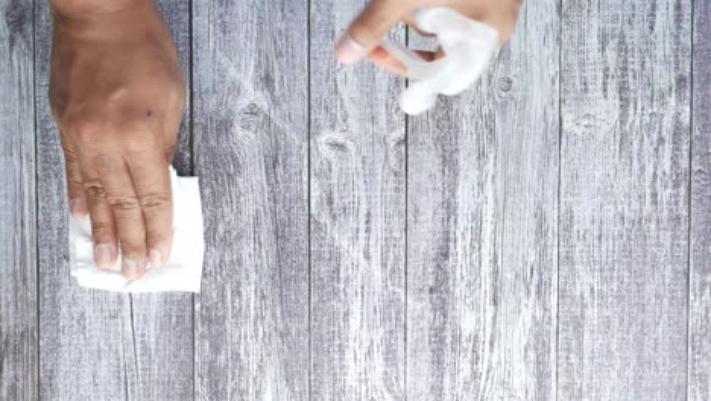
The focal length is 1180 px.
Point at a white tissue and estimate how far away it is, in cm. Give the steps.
Pixel: (154, 277)
Edge pixels: (75, 277), (201, 230)
Size in the image = √((201 − 75)² + (277 − 230)²) = 134 px
Real size ≈ 11.9 cm
Distance from the camera = focal length × real size / size in the image = 1180 × 11.9 / 134 = 104.8 cm
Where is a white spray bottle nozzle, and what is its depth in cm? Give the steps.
Pixel: (450, 67)
Edge pixels: (400, 107), (477, 22)
Size in the image = √((477 − 400)² + (107 − 22)²) = 115 px
Real size ≈ 7.9 cm
Distance from the camera = focal length × real size / size in the image = 1180 × 7.9 / 115 = 81.1 cm
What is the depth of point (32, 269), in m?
1.070
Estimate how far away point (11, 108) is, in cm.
106.0
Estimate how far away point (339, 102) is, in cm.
106.4
